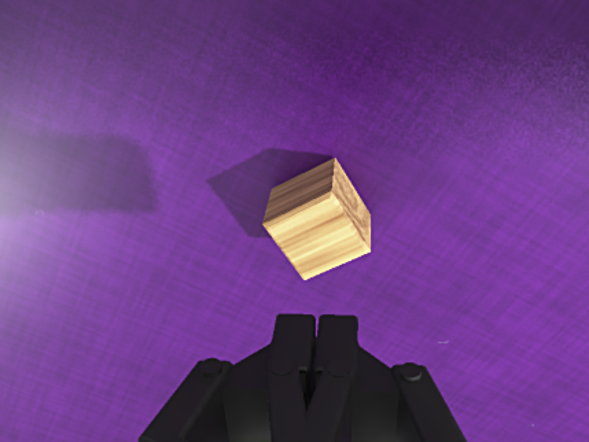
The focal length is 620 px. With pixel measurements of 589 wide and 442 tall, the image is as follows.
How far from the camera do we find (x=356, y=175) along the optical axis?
20.6 cm

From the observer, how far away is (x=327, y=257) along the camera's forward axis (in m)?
0.195

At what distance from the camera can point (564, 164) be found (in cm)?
19.6

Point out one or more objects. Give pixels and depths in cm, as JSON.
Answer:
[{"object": "cube", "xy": [319, 220], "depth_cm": 18.8}]

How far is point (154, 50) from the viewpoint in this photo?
0.627 ft

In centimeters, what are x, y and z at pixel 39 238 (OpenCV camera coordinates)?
(-9.1, 0.7, 23.3)

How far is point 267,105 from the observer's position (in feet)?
0.644

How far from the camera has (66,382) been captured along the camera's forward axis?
273mm

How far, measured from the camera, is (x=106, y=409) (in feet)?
0.921

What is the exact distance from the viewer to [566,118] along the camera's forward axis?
7.39 inches
